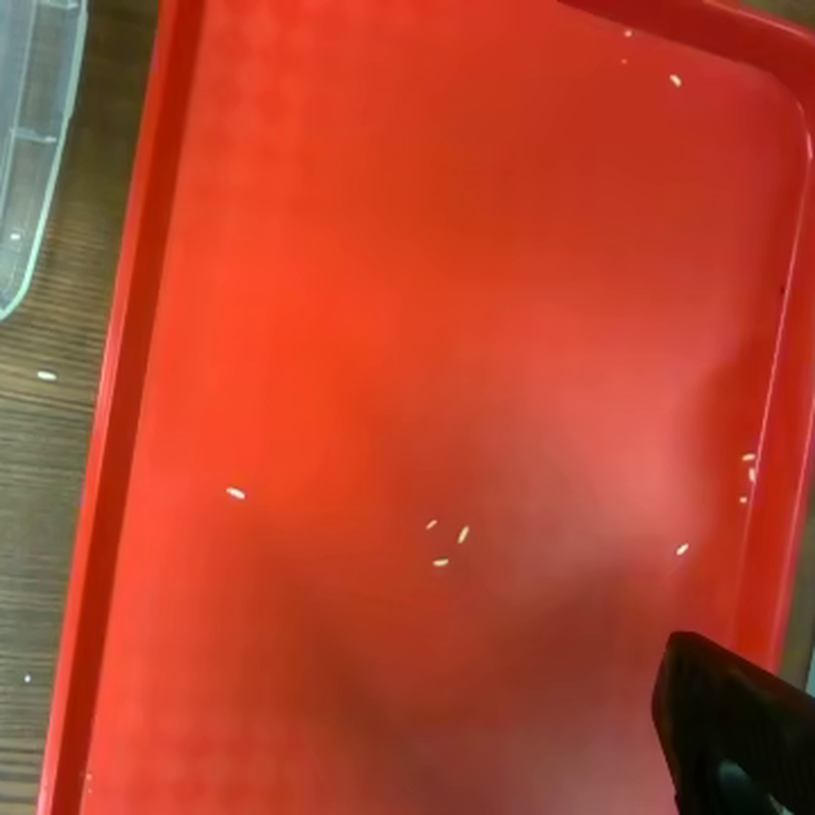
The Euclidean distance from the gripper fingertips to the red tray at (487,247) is 230 mm.
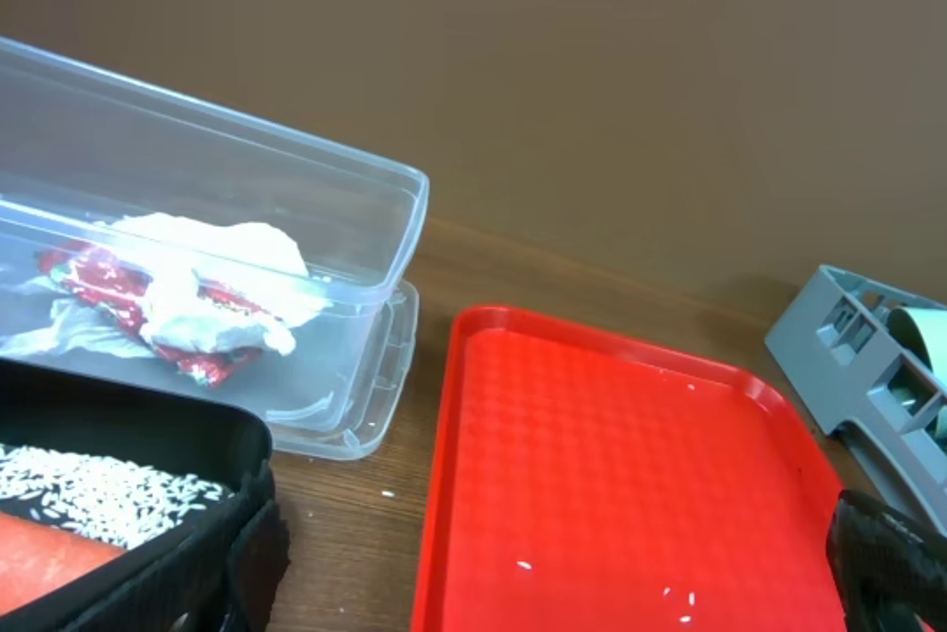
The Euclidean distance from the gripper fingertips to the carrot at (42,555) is 202 mm.
